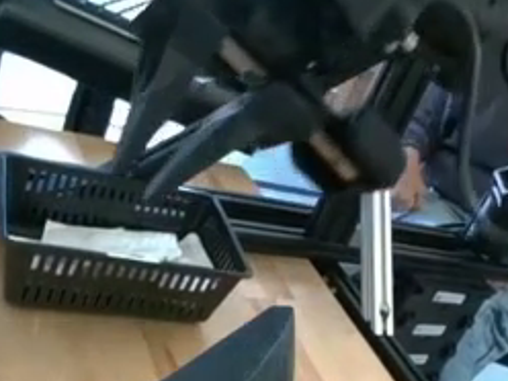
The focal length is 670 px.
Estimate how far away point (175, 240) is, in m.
0.51
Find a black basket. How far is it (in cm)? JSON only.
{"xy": [62, 277], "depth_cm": 39.5}
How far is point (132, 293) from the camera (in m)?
0.42
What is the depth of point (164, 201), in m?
0.50
